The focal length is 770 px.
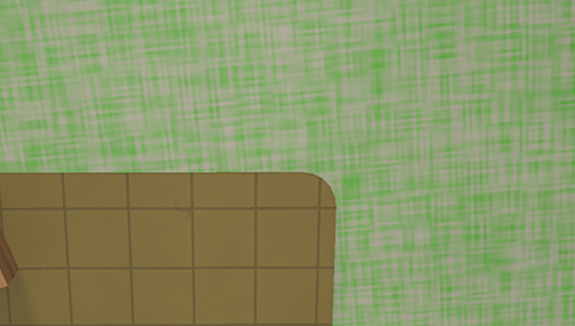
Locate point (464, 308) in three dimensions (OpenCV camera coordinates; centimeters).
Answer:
(5.7, 4.7, 25.1)

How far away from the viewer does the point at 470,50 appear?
0.230m

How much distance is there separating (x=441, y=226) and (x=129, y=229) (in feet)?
0.320

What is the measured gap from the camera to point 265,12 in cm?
22.4

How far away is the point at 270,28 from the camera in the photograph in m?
0.225

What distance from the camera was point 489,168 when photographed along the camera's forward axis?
0.787 ft

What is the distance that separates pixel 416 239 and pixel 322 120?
4.9 centimetres

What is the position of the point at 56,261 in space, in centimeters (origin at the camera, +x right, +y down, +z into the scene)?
(-7.2, 3.1, 23.7)

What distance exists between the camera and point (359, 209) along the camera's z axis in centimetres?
24.0

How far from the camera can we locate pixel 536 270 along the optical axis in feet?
0.817

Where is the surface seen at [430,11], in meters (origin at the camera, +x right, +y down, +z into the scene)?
(0.042, -0.044, 0.227)

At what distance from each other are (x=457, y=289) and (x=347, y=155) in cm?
5.8

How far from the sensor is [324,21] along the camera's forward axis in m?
0.226

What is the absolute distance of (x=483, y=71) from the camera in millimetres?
232

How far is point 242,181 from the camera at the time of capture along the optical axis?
9.23 inches
